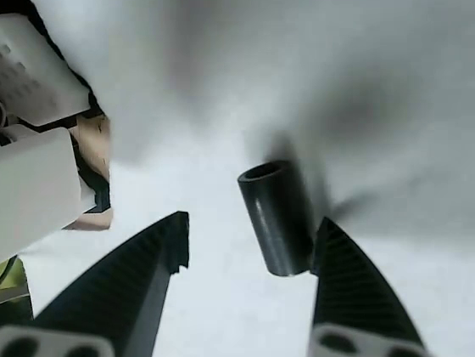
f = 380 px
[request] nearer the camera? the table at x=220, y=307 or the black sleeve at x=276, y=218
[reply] the black sleeve
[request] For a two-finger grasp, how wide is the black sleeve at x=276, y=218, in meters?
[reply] 0.020 m
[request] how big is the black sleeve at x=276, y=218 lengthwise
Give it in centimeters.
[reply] 3.9 cm
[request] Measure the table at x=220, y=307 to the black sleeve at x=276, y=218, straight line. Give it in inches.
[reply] 2.8 in
